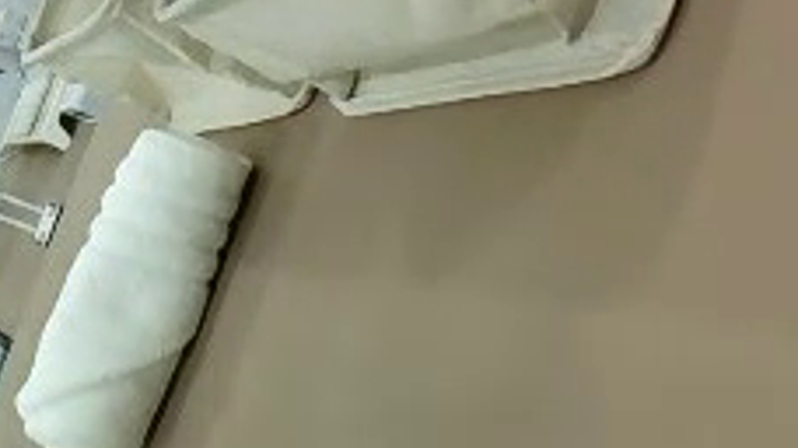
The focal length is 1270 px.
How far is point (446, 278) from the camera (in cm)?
52.0
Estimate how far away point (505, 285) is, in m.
0.48
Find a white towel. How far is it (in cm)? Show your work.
Position in the image: (138, 285)
Edge pixels: (70, 269), (197, 328)
Size in the image = sqrt((197 - 70)^2 + (328 - 269)^2) = 140 px
True size: about 8.5 cm
Depth = focal length * true size / size in the image = 1270 * 8.5 / 140 = 77.1 cm
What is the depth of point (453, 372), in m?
0.49
